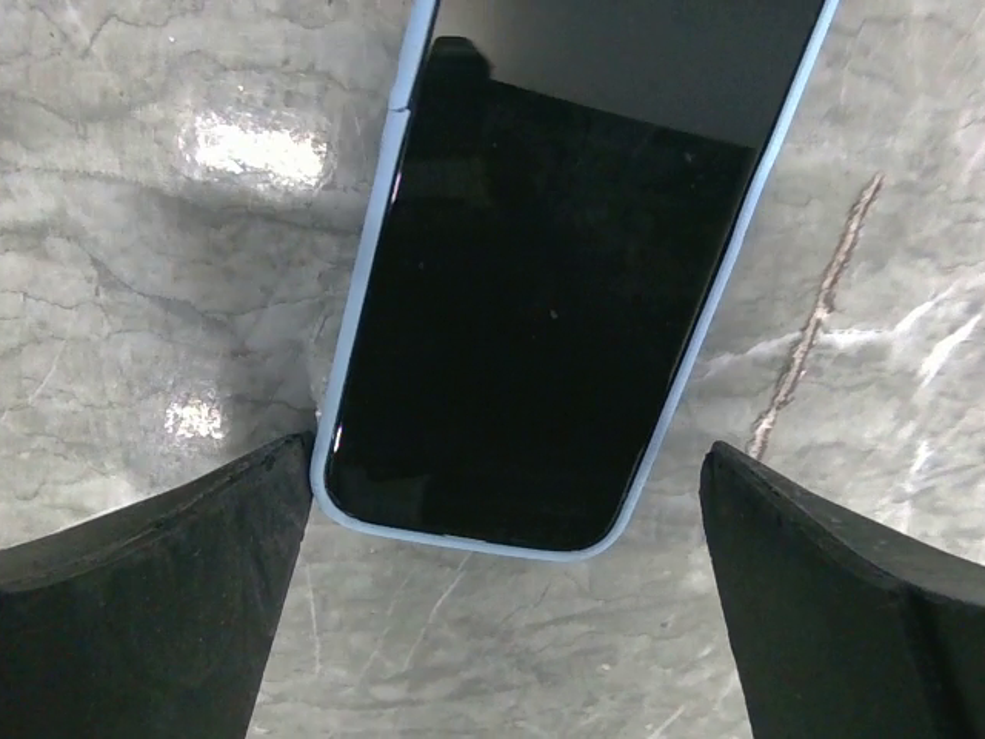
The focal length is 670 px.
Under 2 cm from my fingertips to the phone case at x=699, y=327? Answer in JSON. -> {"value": false}
